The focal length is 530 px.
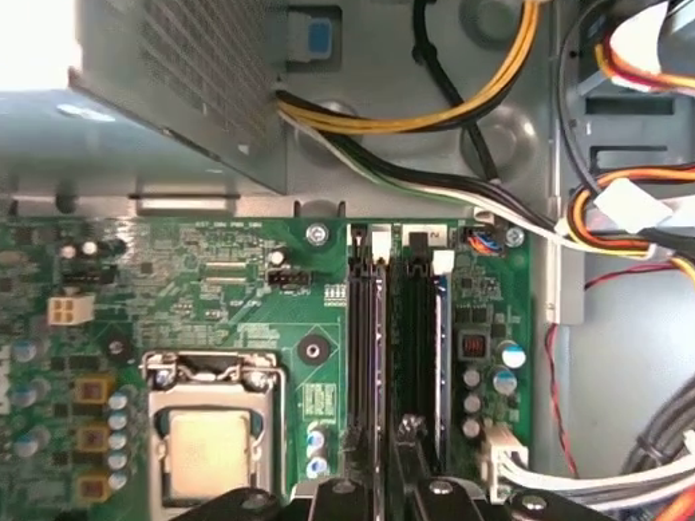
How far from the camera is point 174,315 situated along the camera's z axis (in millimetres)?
201

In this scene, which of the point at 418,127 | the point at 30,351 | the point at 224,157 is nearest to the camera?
the point at 224,157

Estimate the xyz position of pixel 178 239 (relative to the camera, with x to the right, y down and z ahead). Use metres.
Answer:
(-0.064, -0.008, 0.200)

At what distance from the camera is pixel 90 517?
20.4 cm

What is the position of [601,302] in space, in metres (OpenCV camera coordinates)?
(0.100, 0.016, 0.208)

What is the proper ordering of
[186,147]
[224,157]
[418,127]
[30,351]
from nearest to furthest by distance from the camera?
[186,147] < [224,157] < [418,127] < [30,351]

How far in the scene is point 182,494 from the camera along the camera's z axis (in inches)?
7.79

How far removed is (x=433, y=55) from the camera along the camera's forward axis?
7.92 inches

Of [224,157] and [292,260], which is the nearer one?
[224,157]

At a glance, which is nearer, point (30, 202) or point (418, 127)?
point (418, 127)

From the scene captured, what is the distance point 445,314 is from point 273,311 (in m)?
0.07

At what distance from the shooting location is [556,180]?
0.654ft

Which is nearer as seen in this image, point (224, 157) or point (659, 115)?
point (224, 157)

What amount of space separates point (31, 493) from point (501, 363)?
18.5cm

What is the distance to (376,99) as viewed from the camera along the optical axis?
0.20 m

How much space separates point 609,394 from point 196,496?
0.16 m

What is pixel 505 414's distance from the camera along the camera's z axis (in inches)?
7.54

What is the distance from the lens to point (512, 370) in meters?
0.19

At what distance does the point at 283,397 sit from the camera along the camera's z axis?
19.7 centimetres

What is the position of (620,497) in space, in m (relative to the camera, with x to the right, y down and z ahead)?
(0.076, 0.066, 0.148)

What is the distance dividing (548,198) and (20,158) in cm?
17.2

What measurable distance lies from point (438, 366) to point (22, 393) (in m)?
0.16

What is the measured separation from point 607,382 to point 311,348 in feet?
0.39
